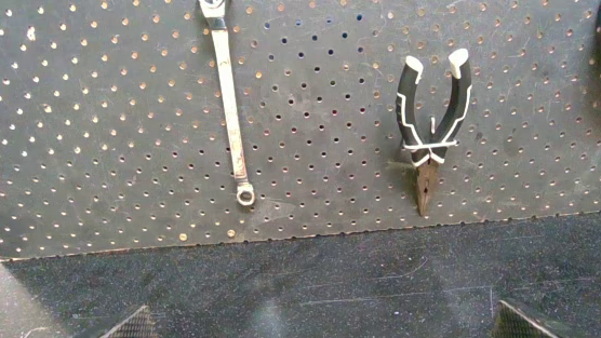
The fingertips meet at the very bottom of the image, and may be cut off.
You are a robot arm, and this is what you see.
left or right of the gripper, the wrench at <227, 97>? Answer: Looks like left.
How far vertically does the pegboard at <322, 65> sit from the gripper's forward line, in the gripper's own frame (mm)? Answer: 39 mm up.
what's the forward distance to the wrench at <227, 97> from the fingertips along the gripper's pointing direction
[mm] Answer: Around 242 mm forward.
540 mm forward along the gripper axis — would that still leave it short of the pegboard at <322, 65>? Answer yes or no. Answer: No
